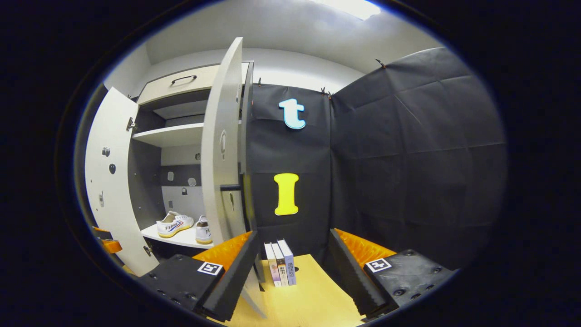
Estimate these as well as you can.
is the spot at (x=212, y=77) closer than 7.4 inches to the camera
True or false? False.
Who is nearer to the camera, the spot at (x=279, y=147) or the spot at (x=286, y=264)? The spot at (x=286, y=264).
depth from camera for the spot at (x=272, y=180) 33.8 inches.
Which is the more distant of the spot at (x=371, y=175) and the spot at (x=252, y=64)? The spot at (x=371, y=175).
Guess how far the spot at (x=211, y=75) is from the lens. 15.0 inches.
